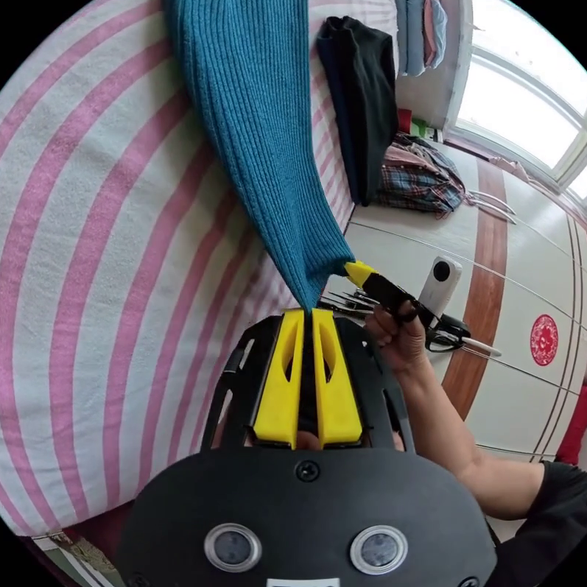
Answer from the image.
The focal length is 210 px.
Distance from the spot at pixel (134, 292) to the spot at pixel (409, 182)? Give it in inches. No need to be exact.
51 in.
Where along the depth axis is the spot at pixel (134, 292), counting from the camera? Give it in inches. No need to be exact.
5 in.
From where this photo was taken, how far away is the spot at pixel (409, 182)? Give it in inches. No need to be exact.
38 in.
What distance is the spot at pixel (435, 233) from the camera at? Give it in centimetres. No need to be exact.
101 cm.
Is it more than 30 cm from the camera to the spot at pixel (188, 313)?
No.
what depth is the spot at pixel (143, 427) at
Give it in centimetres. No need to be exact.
13 cm.
